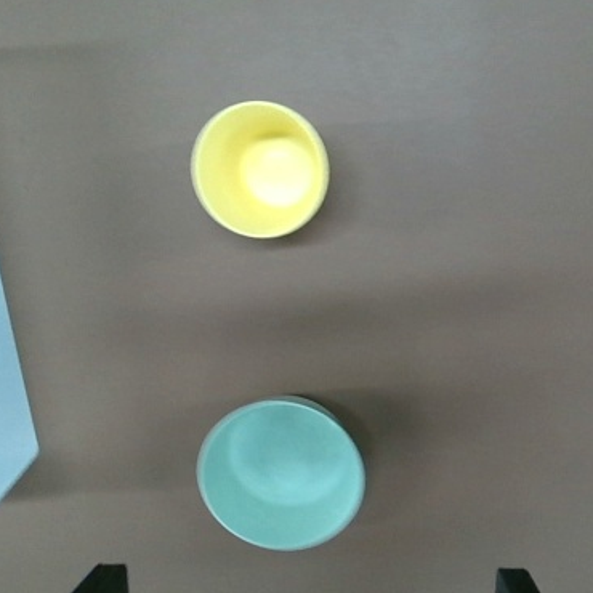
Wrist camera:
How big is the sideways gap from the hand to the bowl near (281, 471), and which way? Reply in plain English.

From here, 1.8 inches left.

